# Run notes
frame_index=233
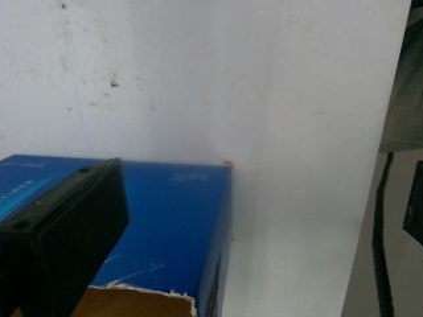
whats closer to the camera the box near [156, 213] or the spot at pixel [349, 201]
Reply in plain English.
The box near [156, 213] sits closer.

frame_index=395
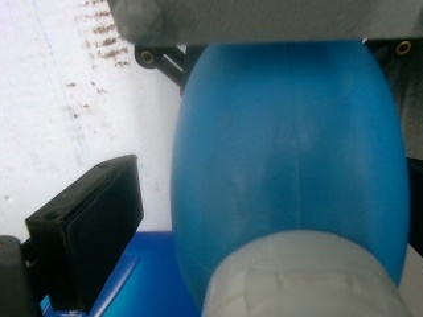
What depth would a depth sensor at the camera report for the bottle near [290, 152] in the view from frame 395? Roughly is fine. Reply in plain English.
Roughly 63 millimetres.

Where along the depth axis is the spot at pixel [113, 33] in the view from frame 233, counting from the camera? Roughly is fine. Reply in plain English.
266 millimetres from the camera.

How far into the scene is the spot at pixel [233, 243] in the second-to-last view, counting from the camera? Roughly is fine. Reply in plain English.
It's 334 millimetres away.

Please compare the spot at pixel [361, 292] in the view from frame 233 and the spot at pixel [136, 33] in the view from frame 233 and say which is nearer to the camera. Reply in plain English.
The spot at pixel [136, 33] in the view from frame 233 is nearer the lens.

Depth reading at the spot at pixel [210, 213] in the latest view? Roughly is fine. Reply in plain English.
Looks like 81 millimetres.

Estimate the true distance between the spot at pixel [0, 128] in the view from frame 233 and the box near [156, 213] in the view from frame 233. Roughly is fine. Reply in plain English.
~225 millimetres

